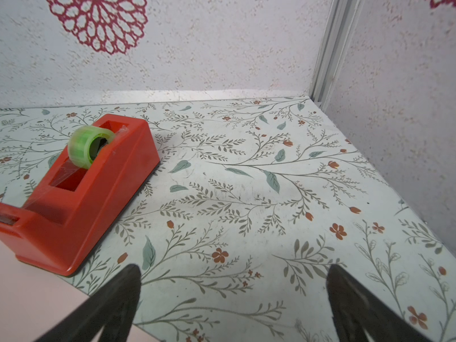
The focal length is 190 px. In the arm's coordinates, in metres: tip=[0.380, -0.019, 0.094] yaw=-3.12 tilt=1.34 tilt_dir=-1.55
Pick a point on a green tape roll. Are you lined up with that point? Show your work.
Green tape roll: pixel (88, 145)
Spot straight below the gripper: (235, 326)
Offset right in the picture ≈ -0.141 m
Offset up in the picture ≈ 0.111 m
Picture right, in the arm's axes = (cos(yaw), sin(yaw)) = (cos(-3.12), sin(-3.12)) = (-1.000, -0.022)
Picture up, in the arm's axes = (-sin(yaw), cos(yaw)) = (0.022, -1.000)
Move = offset right × picture right + offset up × picture up = -0.141 × (-1.000, -0.022) + 0.111 × (0.022, -1.000) = (0.143, -0.108) m
New position = tip + move = (0.380, -0.019) + (0.143, -0.108) = (0.523, -0.127) m
Distance to move = √(0.143² + (-0.108)²) = 0.179 m
Lined up (within 0.02 m)? 0.179 ≥ 0.02, so no
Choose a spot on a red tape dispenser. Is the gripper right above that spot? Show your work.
Red tape dispenser: pixel (78, 204)
Spot straight below the gripper: (235, 326)
Offset right in the picture ≈ -0.136 m
Offset up in the picture ≈ 0.066 m
Picture right, in the arm's axes = (cos(yaw), sin(yaw)) = (cos(-3.12), sin(-3.12)) = (-1.000, -0.022)
Picture up, in the arm's axes = (-sin(yaw), cos(yaw)) = (0.022, -1.000)
Move = offset right × picture right + offset up × picture up = -0.136 × (-1.000, -0.022) + 0.066 × (0.022, -1.000) = (0.137, -0.063) m
New position = tip + move = (0.380, -0.019) + (0.137, -0.063) = (0.517, -0.082) m
Distance to move = √(0.137² + (-0.063)²) = 0.151 m
Lined up (within 0.02 m)? 0.151 ≥ 0.02, so no
